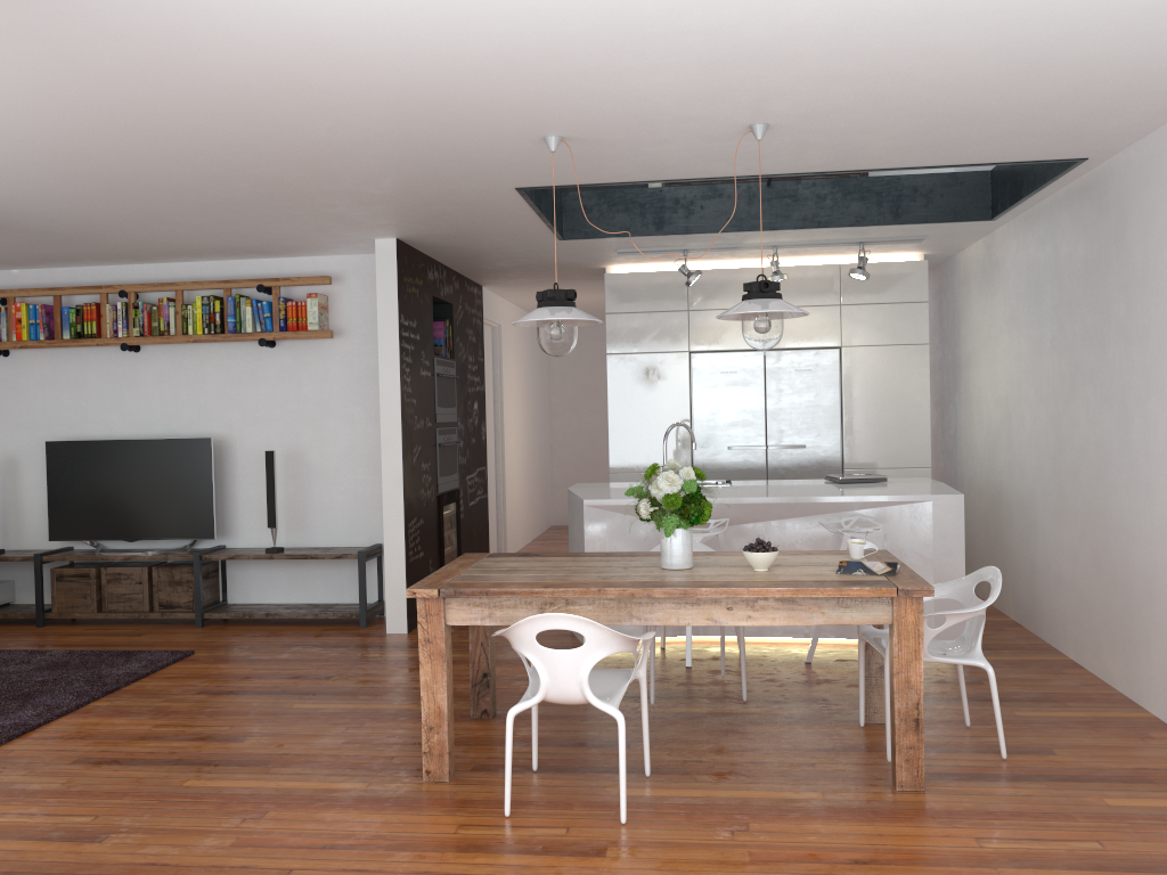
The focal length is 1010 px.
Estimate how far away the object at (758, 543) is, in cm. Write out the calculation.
Opposite edges: (742, 548), (778, 548)
Real size ~ 14.1 cm
Size in pixels = 778 - 742 = 36 px
Depth = focal length * real size / size in pixels = 1010 * 14.1 / 36 = 395.6 cm
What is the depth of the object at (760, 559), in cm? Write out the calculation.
Opposite edges: (742, 552), (778, 552)
Real size ~ 14.5 cm
Size in pixels = 778 - 742 = 36 px
Depth = focal length * real size / size in pixels = 1010 * 14.5 / 36 = 406.8 cm
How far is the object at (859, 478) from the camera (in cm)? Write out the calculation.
Opposite edges: (825, 478), (887, 478)
Real size ~ 39.1 cm
Size in pixels = 887 - 825 = 62 px
Depth = focal length * real size / size in pixels = 1010 * 39.1 / 62 = 637.0 cm
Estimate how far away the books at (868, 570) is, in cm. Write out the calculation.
Opposite edges: (837, 567), (898, 569)
Real size ~ 23.5 cm
Size in pixels = sqrt((898 - 837)**2 + (569 - 567)**2) = 61 px
Depth = focal length * real size / size in pixels = 1010 * 23.5 / 61 = 389.1 cm
